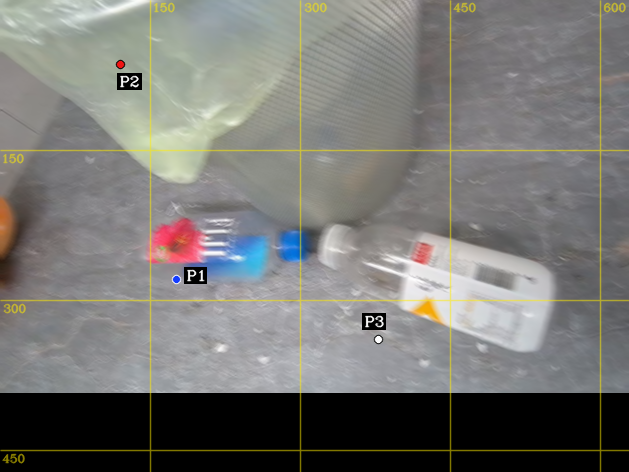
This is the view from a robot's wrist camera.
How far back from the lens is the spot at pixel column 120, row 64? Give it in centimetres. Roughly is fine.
15
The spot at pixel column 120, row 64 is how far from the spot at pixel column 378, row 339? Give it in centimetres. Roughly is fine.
28
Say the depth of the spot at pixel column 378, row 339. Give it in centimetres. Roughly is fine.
32
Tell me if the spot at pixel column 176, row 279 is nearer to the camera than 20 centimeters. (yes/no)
No
